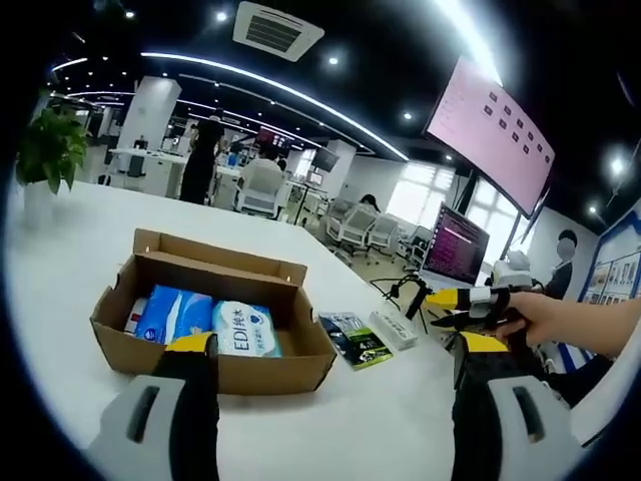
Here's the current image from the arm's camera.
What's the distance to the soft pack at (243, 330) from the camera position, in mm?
240mm

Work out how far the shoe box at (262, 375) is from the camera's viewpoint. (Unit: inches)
7.6in

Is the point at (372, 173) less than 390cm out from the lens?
No

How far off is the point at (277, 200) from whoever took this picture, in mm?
2469mm

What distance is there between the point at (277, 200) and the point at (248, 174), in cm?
48.7cm

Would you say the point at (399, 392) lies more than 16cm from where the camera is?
Yes

